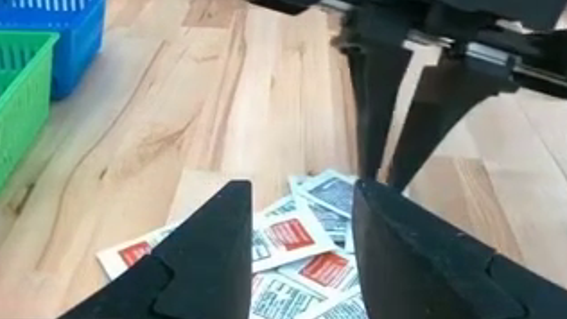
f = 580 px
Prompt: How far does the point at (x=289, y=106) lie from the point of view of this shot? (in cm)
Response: 40 cm

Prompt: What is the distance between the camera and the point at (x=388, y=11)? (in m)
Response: 0.26 m

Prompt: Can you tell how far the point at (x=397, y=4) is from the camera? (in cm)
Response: 26 cm

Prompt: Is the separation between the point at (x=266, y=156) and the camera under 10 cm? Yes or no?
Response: no

